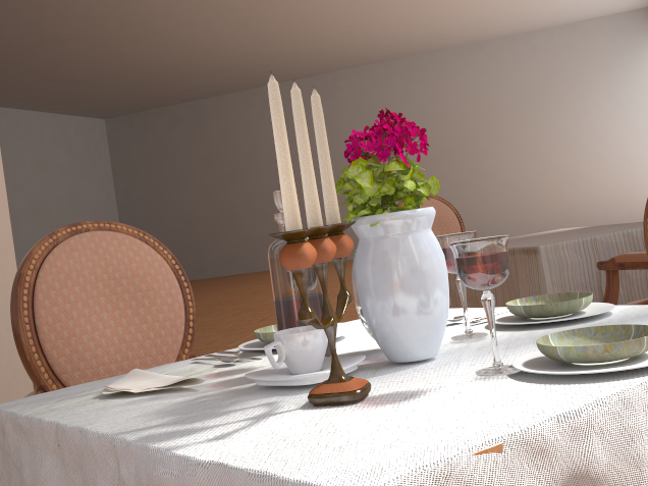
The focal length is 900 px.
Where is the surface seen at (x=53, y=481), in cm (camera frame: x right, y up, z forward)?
(-31, -27, 103)

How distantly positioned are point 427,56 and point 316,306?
17.9m

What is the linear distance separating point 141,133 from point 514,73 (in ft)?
27.7

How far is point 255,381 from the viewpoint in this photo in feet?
3.41

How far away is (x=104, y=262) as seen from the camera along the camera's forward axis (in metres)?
1.83

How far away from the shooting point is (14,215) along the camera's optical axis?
17326 mm

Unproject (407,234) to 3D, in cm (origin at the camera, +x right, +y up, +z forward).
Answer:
(9, 1, 104)

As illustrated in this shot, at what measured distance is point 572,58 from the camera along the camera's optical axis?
692 inches

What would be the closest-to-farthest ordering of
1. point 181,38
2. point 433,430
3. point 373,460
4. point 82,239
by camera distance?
point 373,460 → point 433,430 → point 82,239 → point 181,38

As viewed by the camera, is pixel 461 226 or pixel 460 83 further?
pixel 460 83

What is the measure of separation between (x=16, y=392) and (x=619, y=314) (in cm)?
452

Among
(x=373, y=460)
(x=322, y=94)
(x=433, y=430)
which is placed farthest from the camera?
(x=322, y=94)

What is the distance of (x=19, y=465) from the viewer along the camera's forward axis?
111cm

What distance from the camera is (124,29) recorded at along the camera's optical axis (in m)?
12.7

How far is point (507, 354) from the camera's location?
1.04 meters

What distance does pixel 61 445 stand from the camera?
998 millimetres

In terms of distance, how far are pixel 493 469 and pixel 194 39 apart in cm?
1389

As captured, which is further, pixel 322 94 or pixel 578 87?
pixel 322 94

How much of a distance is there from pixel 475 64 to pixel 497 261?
58.6 ft

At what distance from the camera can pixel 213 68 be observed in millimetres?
16670

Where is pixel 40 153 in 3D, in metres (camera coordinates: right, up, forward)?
(-5.84, 1.85, 18.35)

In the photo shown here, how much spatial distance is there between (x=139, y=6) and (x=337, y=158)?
8150mm
